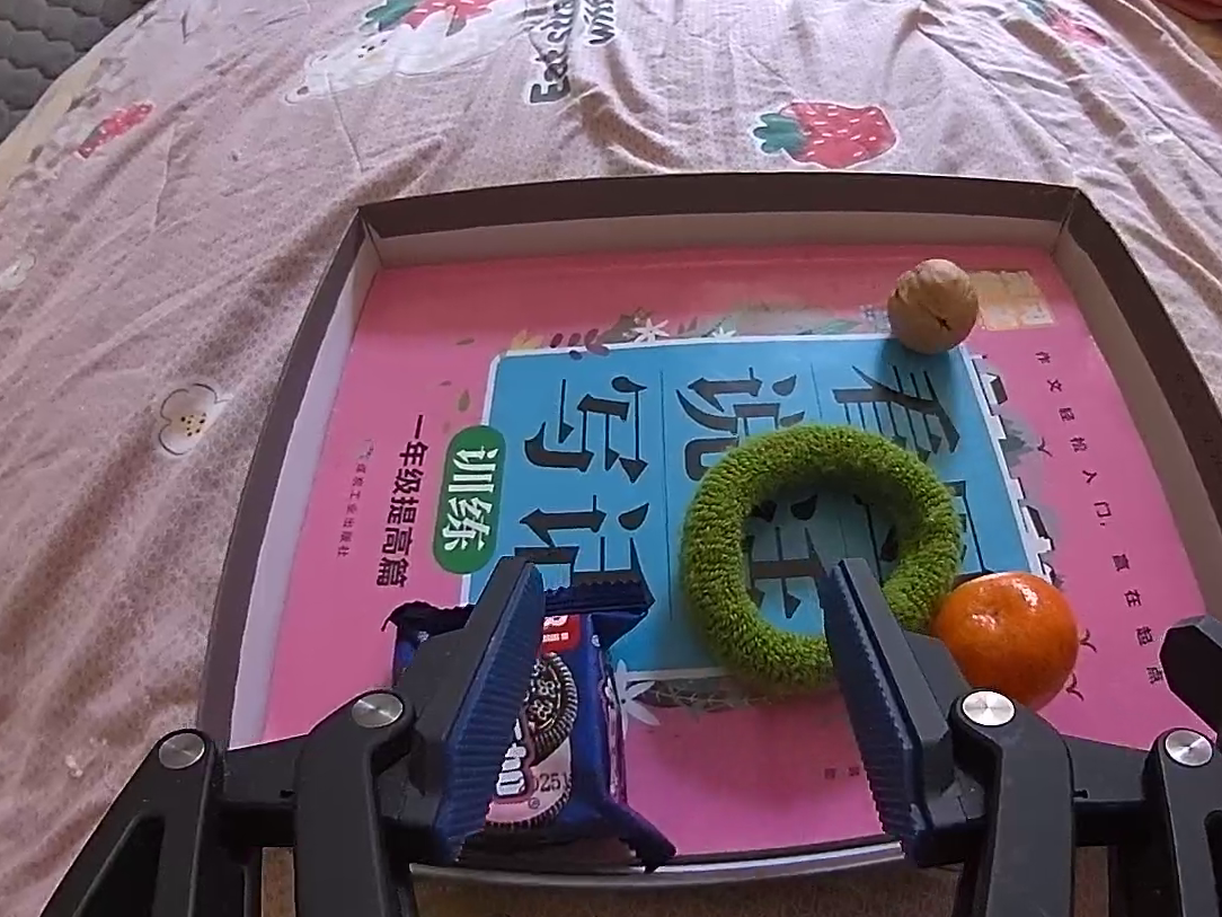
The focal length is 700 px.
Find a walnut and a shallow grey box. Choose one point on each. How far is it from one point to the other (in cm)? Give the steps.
Walnut: at (933, 305), depth ≈ 22.1 cm
Shallow grey box: at (1204, 400), depth ≈ 18.8 cm
Gap across the image ≈ 9.8 cm
Depth gap = 22.1 - 18.8 = 3.3 cm
Straight-line distance = √(gap across the image² + depth gap²) = √(9.8² + 3.3²) = 10.3 cm
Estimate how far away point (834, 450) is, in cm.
18.8
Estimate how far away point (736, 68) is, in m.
0.352
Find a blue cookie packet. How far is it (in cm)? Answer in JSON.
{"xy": [550, 722], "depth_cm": 13.9}
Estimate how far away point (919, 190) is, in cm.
25.8
